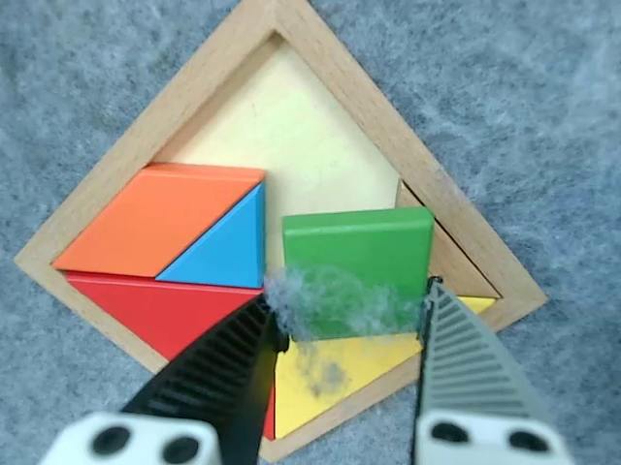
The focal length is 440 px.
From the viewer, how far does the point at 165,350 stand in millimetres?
150

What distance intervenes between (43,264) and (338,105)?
0.104 metres

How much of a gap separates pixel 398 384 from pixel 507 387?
73mm

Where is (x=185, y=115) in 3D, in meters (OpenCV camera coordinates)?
(-0.033, -0.031, 0.117)

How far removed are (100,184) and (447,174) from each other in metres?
0.098

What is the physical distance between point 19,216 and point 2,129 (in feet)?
0.092

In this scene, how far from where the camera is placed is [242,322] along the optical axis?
110 mm

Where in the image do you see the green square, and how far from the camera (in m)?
(358, 254), 0.101 m

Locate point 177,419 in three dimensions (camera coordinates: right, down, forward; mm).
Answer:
(-24, 34, 79)

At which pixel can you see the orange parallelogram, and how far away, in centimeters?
[160, 218], 12.8 centimeters

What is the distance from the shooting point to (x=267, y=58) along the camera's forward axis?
0.375ft

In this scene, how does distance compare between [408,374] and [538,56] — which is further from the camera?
[408,374]

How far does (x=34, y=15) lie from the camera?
0.383 feet

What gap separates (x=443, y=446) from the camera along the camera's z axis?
0.223ft

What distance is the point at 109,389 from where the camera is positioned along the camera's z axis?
0.170m

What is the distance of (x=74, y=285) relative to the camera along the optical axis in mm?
141

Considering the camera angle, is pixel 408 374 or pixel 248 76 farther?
pixel 408 374

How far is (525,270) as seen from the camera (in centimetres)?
13.0

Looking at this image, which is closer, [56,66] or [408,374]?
[56,66]
